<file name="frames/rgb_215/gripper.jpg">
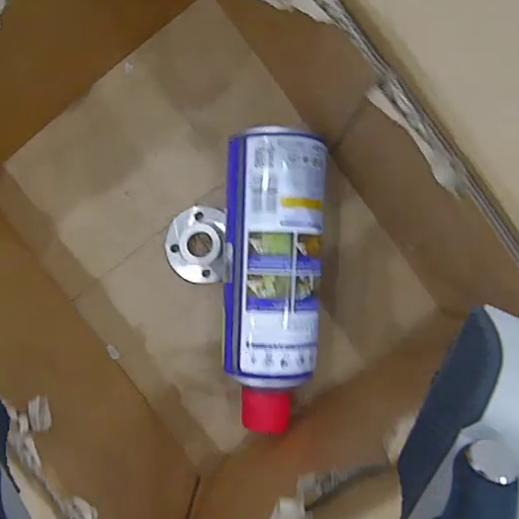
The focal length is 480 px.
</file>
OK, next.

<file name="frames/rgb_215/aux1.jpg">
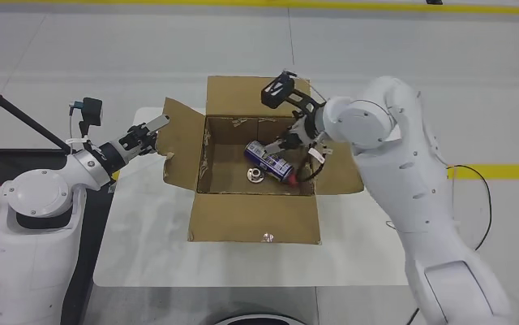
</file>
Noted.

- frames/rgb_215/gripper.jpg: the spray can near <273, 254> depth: 294 millimeters
